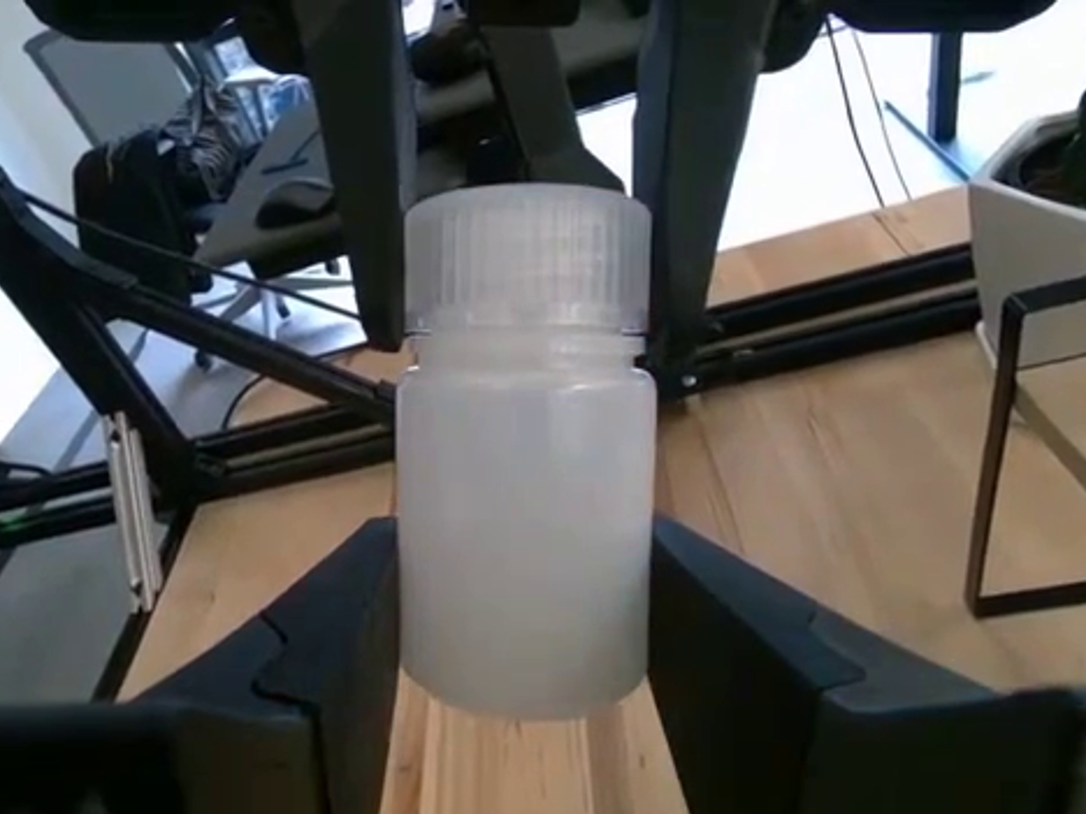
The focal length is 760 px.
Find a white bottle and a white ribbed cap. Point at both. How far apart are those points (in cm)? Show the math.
White bottle: pixel (525, 407), depth ≈ 8.6 cm
White ribbed cap: pixel (525, 251), depth ≈ 8.7 cm
Difference across the image ≈ 1.8 cm
Depth difference = 8.7 - 8.6 = 0.1 cm
Straight-line distance = √(difference across the image² + depth difference²) = √(1.8² + 0.1²) = 1.8 cm
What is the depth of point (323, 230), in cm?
87.0
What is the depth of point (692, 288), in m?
0.10
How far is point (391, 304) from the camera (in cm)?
10.7
